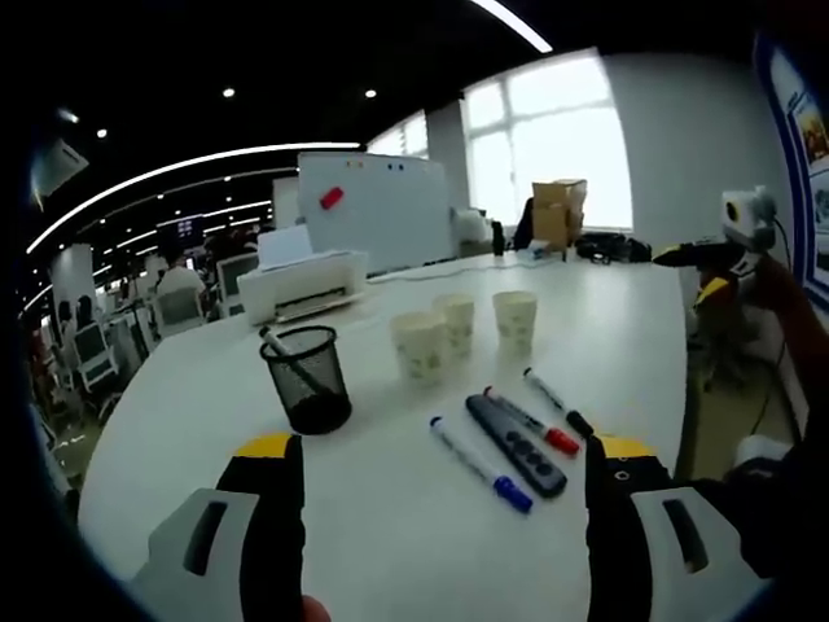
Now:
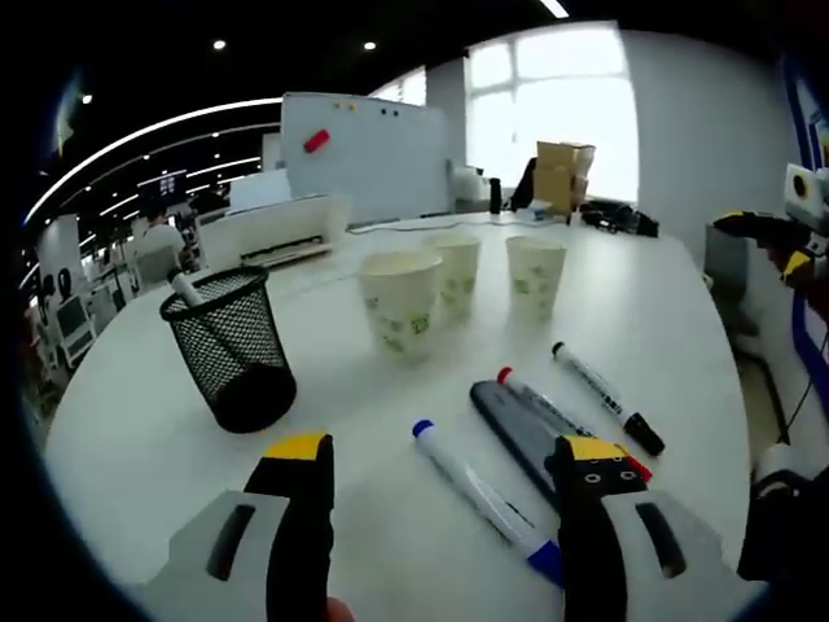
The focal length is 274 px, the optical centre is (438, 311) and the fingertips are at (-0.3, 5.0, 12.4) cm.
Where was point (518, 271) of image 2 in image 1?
[501, 320]
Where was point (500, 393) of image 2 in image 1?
[485, 402]
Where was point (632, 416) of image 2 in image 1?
[570, 413]
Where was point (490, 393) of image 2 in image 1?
[478, 402]
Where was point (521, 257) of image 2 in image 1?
[503, 310]
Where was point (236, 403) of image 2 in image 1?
[307, 415]
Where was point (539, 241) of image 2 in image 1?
[518, 295]
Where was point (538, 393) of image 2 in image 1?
[509, 400]
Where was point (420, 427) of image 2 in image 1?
[434, 420]
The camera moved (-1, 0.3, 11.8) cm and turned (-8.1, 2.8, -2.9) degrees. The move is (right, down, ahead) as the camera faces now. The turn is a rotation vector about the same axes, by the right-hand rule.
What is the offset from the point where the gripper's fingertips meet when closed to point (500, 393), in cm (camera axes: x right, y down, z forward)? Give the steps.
In image 1: (485, 402)
Lens distortion: small
Without the rotation = (485, 402) rotated by (8.1, -2.8, 2.9) degrees = (466, 362)
Shift in x = 466 − 500 = -34 px
Pixels from centre = 466 − 438 = 28 px
Depth = (focal length × move right − pixels from centre × move ahead) / shift = (274 × (-1) − 28 × 11.8) / (-34) = (-274 − 330.4) / (-34) = -604.4 / (-34) = 17.8 cm
Right of the camera ≈ 4.3 cm
Down from the camera ≈ 5.6 cm
Offset = (right, down, depth) − fingertips = (4.3, 5.6, 17.8) − (-0.3, 5.0, 12.4) = (4.6, 0.6, 5.4) cm
Between the fingers? no
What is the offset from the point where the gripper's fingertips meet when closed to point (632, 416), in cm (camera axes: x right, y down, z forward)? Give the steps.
In image 1: (570, 413)
Lens distortion: too large to triangulate
Depth ≈ 13.5 cm
Right of the camera ≈ 12.7 cm
Down from the camera ≈ 6.8 cm
Offset = (right, down, depth) − fingertips = (12.7, 6.8, 13.5) − (-0.3, 5.0, 12.4) = (13.0, 1.8, 1.1) cm
Between the fingers? no
